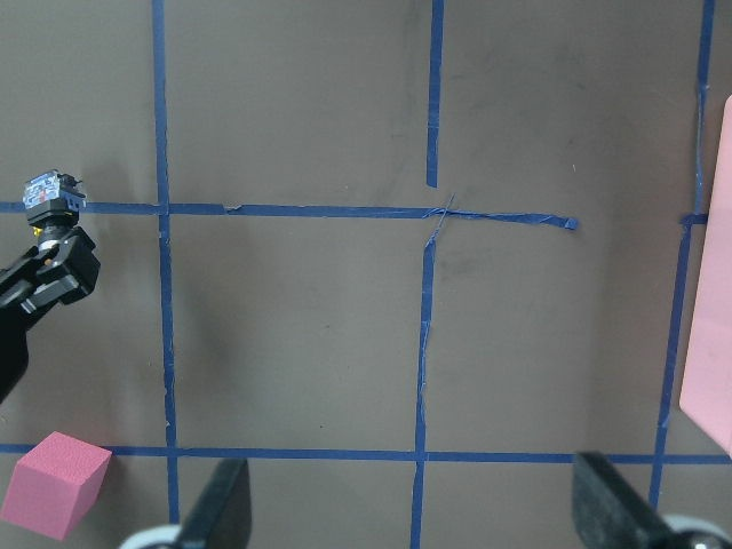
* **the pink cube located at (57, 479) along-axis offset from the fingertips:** 11.1in
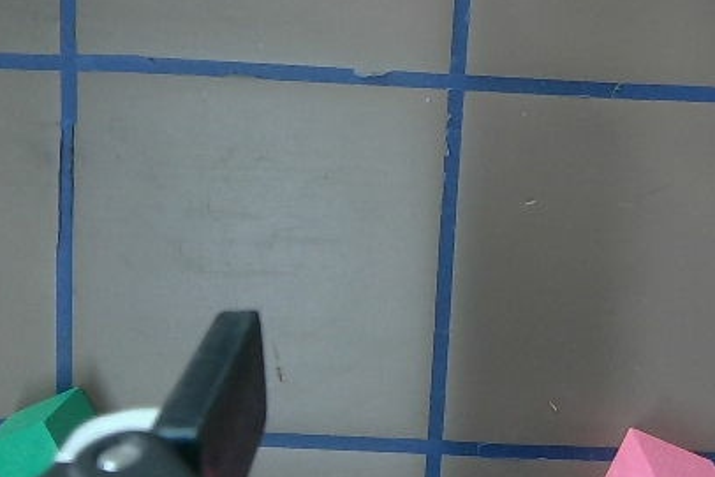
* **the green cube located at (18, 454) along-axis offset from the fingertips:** 10.6in
